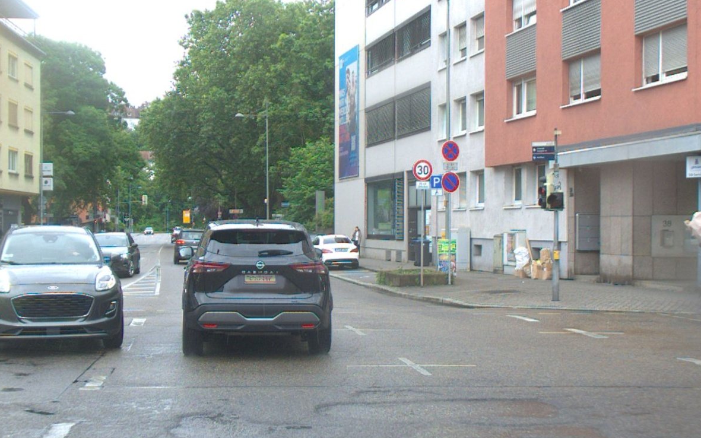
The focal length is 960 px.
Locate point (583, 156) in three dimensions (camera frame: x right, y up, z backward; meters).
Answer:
(6.53, 1.67, -27.38)

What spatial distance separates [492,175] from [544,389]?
85.2 feet

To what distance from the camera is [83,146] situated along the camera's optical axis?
76754 millimetres

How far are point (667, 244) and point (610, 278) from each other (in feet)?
6.07

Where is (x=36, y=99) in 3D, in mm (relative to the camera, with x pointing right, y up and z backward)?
(-21470, 7824, -64546)

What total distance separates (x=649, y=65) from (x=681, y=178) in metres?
3.17

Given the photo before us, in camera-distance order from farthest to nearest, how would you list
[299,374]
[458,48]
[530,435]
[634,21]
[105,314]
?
[458,48] → [634,21] → [105,314] → [299,374] → [530,435]

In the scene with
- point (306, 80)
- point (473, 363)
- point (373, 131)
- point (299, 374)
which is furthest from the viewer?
point (306, 80)

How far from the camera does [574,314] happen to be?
18.4 meters

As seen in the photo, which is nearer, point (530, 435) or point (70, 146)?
point (530, 435)

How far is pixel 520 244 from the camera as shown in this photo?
32057mm

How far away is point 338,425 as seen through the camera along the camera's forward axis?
7.39m

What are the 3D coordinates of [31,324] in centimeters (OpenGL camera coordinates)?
(-389, -123, -1146)

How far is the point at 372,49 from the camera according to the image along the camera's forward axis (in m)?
49.9

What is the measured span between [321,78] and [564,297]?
55.6 metres

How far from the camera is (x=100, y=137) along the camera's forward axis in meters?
78.0

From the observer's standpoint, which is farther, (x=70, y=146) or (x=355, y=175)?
(x=70, y=146)

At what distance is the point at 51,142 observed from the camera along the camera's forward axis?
7814cm

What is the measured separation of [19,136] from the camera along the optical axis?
60240 mm

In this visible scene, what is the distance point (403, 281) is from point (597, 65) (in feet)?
26.3

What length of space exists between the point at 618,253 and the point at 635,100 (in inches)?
163

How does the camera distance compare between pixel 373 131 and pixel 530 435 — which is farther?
pixel 373 131

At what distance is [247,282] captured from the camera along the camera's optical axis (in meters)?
10.7
